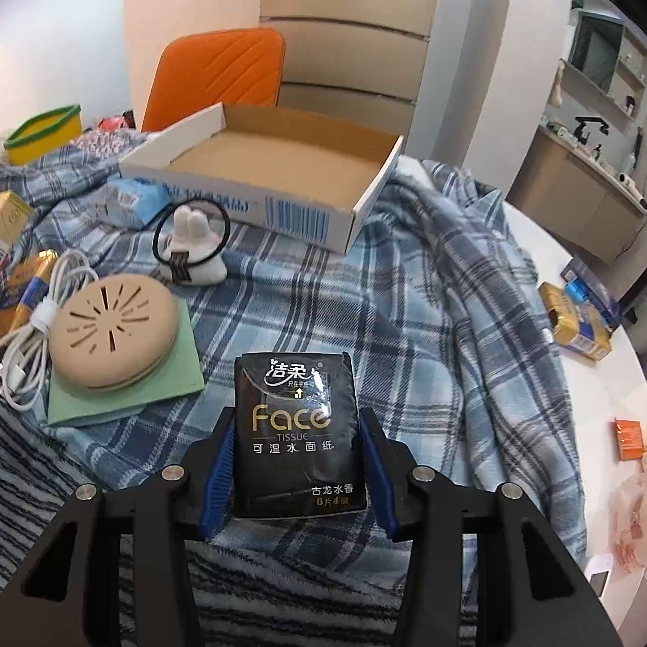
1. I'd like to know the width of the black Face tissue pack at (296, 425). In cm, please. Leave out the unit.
4.3
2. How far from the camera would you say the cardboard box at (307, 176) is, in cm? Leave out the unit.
27.4
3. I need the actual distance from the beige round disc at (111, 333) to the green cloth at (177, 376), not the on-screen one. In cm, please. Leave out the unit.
4.4
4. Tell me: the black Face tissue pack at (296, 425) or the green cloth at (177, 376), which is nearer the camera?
black Face tissue pack
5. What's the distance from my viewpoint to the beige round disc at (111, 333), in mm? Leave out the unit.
141
